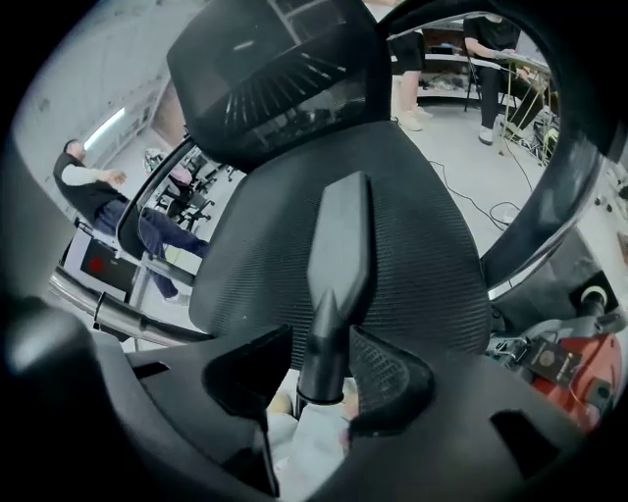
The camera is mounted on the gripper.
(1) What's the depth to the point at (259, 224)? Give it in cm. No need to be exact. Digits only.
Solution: 26
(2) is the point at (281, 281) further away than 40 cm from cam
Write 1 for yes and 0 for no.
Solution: 0
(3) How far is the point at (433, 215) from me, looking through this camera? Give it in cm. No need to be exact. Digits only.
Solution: 14
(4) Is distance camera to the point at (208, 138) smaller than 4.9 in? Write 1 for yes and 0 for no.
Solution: 0
